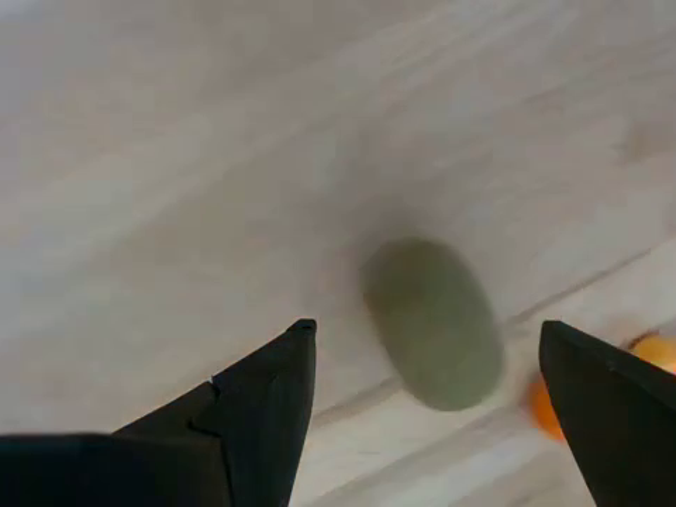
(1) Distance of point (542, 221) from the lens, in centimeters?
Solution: Close to 20.0 cm.
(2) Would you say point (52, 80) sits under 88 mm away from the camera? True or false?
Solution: False
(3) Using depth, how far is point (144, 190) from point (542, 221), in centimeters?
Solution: I get 16.6 cm.
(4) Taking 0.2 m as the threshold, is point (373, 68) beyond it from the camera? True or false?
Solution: False
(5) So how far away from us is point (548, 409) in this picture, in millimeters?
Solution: Looks like 217 mm.
